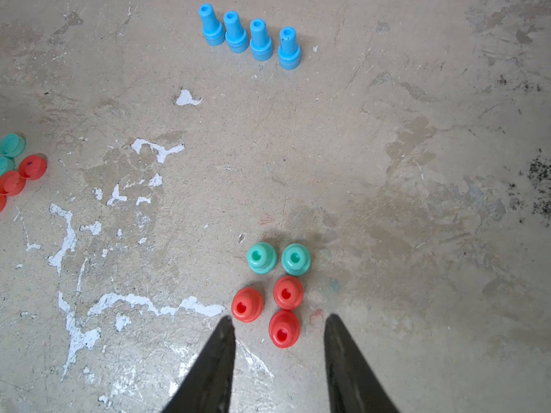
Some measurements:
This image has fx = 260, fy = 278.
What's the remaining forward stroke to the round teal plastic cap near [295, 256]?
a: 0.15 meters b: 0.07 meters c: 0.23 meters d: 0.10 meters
d
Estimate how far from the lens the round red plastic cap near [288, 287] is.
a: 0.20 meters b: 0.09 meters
a
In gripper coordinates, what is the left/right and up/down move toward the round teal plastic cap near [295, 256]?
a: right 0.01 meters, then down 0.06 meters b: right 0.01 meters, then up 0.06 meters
a
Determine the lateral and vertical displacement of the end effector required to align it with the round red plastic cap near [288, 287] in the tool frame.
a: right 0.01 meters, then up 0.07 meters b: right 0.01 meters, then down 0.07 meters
b
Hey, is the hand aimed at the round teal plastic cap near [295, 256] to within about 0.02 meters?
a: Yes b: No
b
